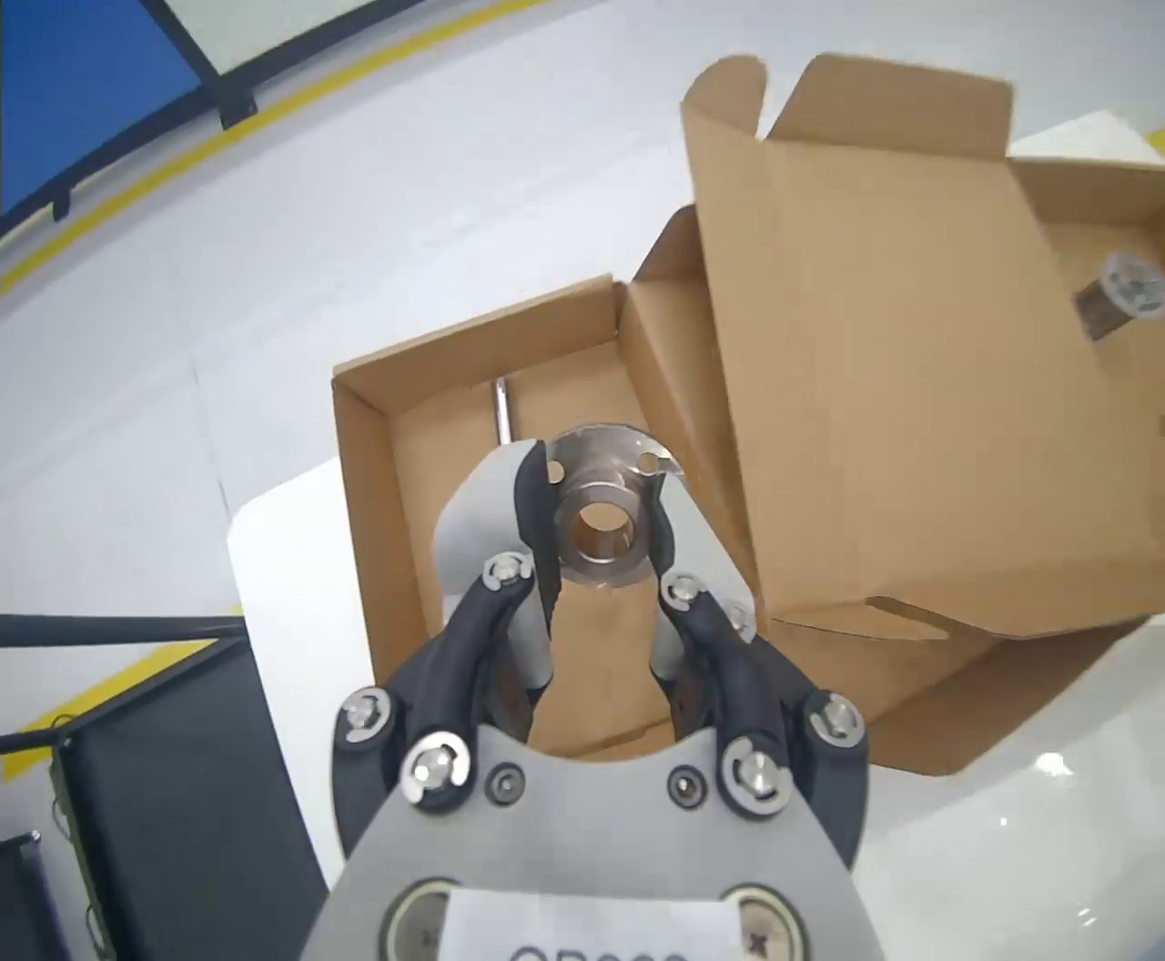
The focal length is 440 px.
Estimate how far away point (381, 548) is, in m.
0.288
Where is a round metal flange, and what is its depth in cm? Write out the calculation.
Position in the image: (604, 461)
Endpoints: (610, 424), (628, 584)
Span in pixels = sqrt((628 - 610)^2 + (584 - 424)^2) = 161 px
True span: about 4.7 cm
Depth = focal length * true span / span in pixels = 440 * 4.7 / 161 = 12.8 cm
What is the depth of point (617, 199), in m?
1.081
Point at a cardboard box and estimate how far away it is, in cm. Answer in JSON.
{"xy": [884, 405], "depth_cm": 23.9}
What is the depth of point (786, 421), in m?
0.226
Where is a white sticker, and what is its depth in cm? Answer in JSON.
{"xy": [487, 925], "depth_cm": 5.0}
